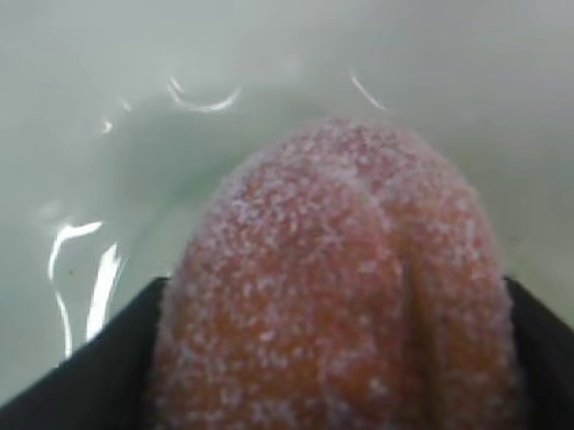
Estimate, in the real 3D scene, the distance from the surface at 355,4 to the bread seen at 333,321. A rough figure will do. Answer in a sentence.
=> In the real scene, the surface at 355,4 and the bread seen at 333,321 are separated by 8 centimeters, point to point.
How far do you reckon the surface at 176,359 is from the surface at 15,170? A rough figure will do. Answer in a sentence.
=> The real-world distance between the surface at 176,359 and the surface at 15,170 is approximately 7 centimeters.
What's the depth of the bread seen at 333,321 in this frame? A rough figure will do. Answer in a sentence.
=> The camera sees the bread seen at 333,321 at a depth of 9 centimeters.
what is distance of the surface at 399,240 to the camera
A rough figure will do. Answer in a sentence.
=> The surface at 399,240 appears at a camera distance of 9 centimeters.
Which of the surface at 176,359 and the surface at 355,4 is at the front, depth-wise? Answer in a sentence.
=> Of the surface at 355,4 and the surface at 176,359, the one nearer the lens is the surface at 176,359.
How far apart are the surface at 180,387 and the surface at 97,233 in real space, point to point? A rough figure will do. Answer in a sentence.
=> Measured in 3D, the distance from the surface at 180,387 to the surface at 97,233 is 8 centimeters.
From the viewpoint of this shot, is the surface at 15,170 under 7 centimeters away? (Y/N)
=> N
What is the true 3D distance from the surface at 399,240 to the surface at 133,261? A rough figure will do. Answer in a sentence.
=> The straight-line distance between the surface at 399,240 and the surface at 133,261 is 9 centimeters.
